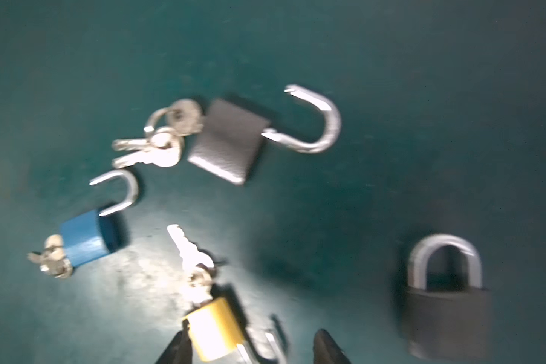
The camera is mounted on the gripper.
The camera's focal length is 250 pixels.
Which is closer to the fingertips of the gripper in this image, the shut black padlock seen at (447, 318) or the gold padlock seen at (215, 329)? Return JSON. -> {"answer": "gold padlock"}
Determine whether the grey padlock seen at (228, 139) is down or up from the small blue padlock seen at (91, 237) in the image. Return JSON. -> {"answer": "up"}
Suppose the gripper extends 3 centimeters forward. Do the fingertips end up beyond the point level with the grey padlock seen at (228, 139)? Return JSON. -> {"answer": false}
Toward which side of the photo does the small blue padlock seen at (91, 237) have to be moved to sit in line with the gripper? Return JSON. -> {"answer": "right"}
